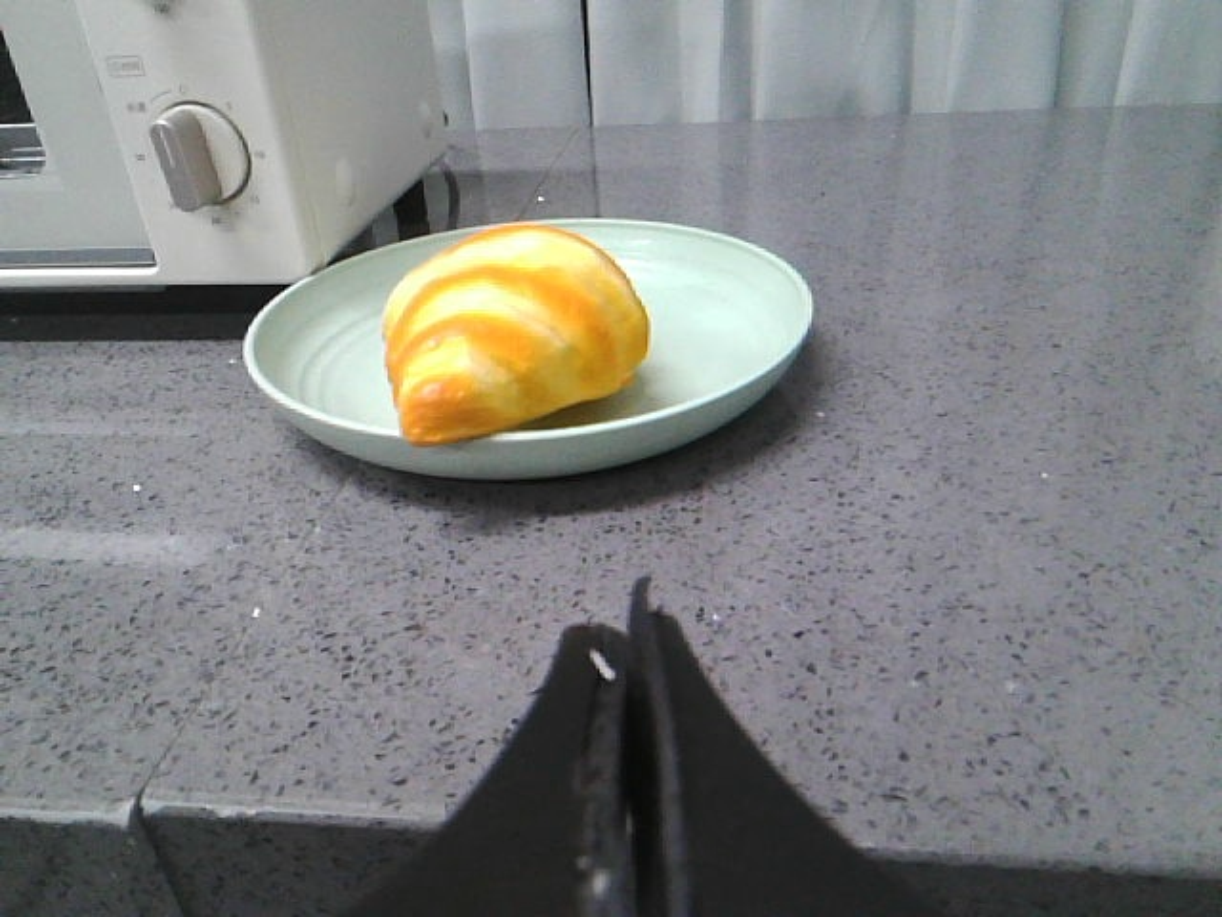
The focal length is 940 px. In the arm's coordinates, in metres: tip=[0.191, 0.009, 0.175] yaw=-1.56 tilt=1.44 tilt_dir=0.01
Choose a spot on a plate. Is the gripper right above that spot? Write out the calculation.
Plate: pixel (726, 304)
Where the gripper would land: below the picture
Offset right in the picture ≈ 0.040 m
Offset up in the picture ≈ 0.263 m
Picture right, in the arm's axes = (cos(yaw), sin(yaw)) = (cos(-1.56), sin(-1.56)) = (0.011, -1.000)
Picture up, in the arm's axes = (-sin(yaw), cos(yaw)) = (1.000, 0.011)
Move = offset right × picture right + offset up × picture up = 0.040 × (0.011, -1.000) + 0.263 × (1.000, 0.011) = (0.263, -0.037) m
New position = tip + move = (0.191, 0.009) + (0.263, -0.037) = (0.454, -0.028) m
Length of the move = √(0.263² + (-0.037)²) = 0.266 m
Lined up (within 0.02 m)? 0.266 ≥ 0.02, so no
